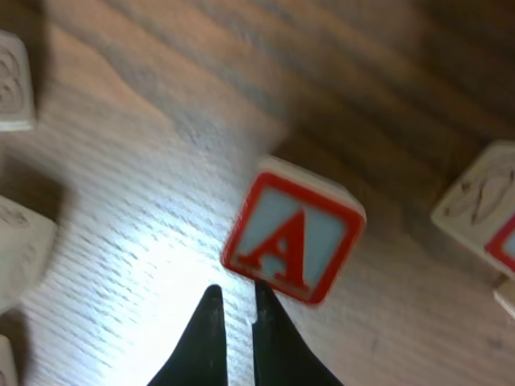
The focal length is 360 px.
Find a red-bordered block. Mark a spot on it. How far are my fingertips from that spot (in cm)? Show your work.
Where the fingertips would meet: at (226, 316), depth ≈ 9.5 cm
Red-bordered block: at (289, 235), depth ≈ 9.1 cm
Ahead = object depth - fingertip depth = 9.1 - 9.5 = -0.4 cm
Right of the fingertips ≈ 1.6 cm
Down from the fingertips ≈ -2.2 cm
Straight-line distance = √(ahead² + right² + down²) = √((-0.4)² + 1.6² + (-2.2)²) = 2.7 cm
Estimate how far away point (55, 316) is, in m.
0.141
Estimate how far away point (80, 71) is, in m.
0.122
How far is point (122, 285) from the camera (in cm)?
13.4
